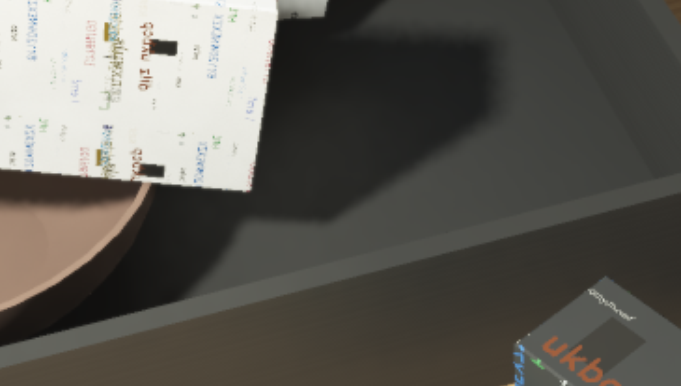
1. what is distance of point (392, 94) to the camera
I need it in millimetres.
Around 752 mm
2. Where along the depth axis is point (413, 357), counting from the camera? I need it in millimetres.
Around 613 mm
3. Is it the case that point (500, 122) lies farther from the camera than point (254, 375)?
Yes
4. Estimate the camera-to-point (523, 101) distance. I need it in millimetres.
Around 743 mm
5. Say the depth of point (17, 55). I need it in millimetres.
Around 596 mm
